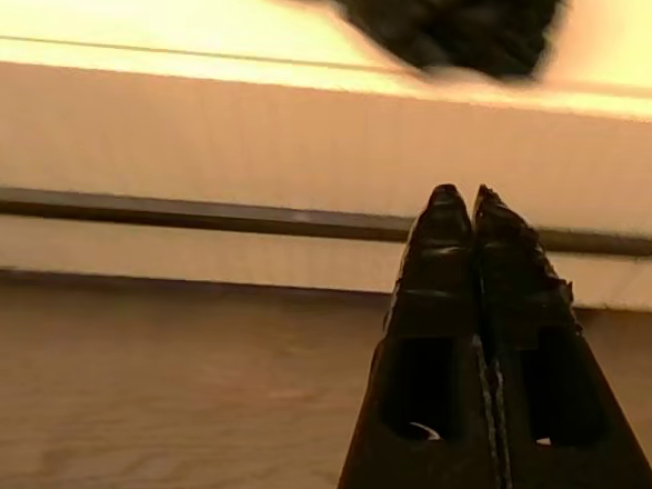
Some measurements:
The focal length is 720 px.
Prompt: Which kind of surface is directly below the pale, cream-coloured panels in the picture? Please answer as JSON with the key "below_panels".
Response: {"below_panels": "brown wood-look surface"}

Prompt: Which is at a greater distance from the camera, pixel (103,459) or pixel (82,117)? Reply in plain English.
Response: Pixel (103,459), it's more distant.

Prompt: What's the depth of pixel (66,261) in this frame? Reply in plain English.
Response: Close to 78.8 cm.

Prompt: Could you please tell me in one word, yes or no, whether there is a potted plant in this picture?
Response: No

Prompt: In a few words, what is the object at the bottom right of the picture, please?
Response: Black two-fingered gripper

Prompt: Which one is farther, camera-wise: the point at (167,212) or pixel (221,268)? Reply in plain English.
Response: It's pixel (221,268).

